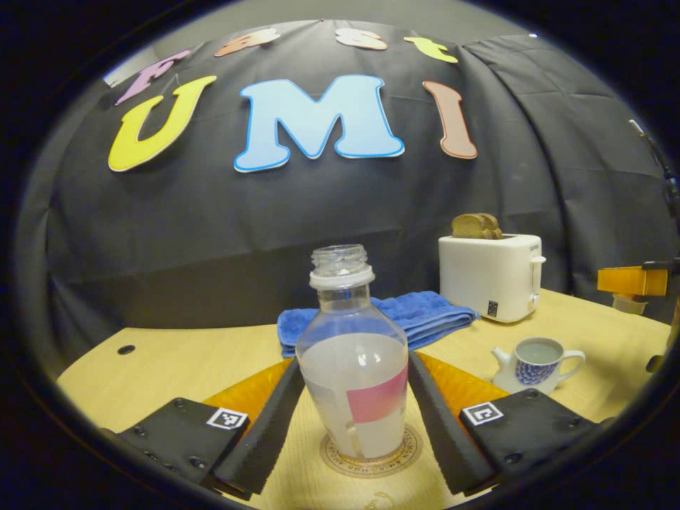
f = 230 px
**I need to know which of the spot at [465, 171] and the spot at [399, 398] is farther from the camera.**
Farther: the spot at [465, 171]

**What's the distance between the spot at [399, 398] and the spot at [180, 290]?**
My estimate is 537 mm.

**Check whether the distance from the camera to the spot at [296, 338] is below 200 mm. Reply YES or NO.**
NO

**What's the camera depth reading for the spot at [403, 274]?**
Its depth is about 498 mm.

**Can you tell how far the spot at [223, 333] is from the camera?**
I'd estimate 446 mm.

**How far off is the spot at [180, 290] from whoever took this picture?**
442 mm or so.

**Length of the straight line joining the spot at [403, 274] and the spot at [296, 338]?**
About 284 mm, straight-line.

